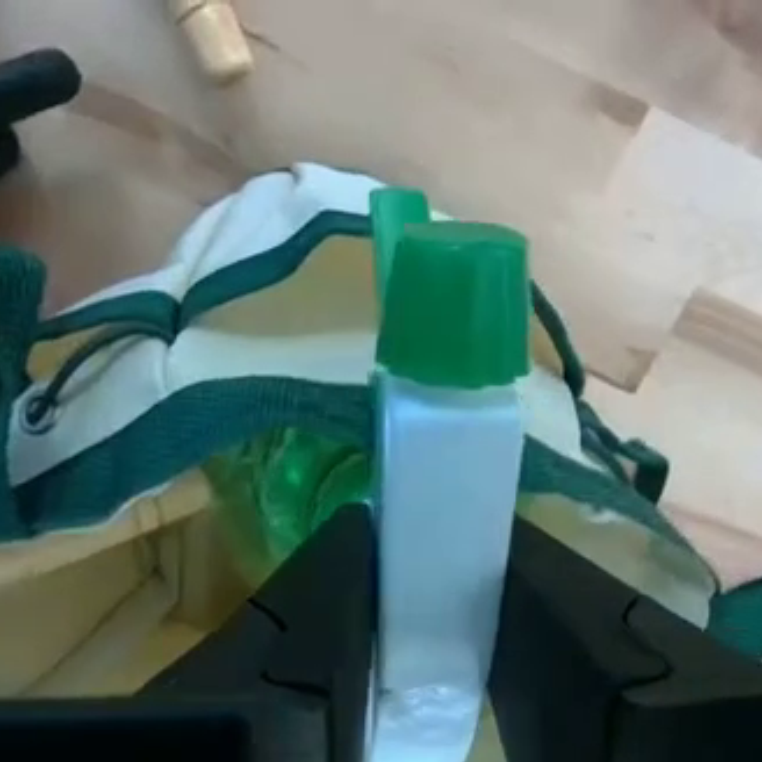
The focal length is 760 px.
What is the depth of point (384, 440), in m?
0.080
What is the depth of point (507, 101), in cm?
24.1
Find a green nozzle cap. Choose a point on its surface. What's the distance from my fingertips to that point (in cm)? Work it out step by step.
Where the fingertips would meet: at (438, 543), depth ≈ 10.9 cm
Green nozzle cap: at (451, 296), depth ≈ 7.6 cm
Ahead = object depth - fingertip depth = 7.6 - 10.9 = -3.3 cm
Right of the fingertips ≈ -0.2 cm
Down from the fingertips ≈ -3.0 cm
Straight-line distance = √(ahead² + right² + down²) = √((-3.3)² + (-0.2)² + (-3.0)²) = 4.5 cm
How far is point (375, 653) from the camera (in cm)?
9.2
